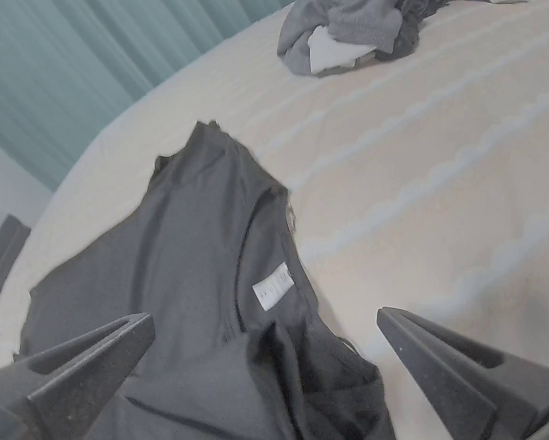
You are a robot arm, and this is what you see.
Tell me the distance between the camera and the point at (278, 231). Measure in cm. 20.5
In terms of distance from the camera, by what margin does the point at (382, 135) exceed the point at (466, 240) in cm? 7.8
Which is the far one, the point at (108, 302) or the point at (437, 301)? point at (108, 302)
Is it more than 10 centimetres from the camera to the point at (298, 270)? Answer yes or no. Yes
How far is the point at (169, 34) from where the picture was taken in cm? 112.1
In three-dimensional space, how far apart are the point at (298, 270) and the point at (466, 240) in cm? 11.4
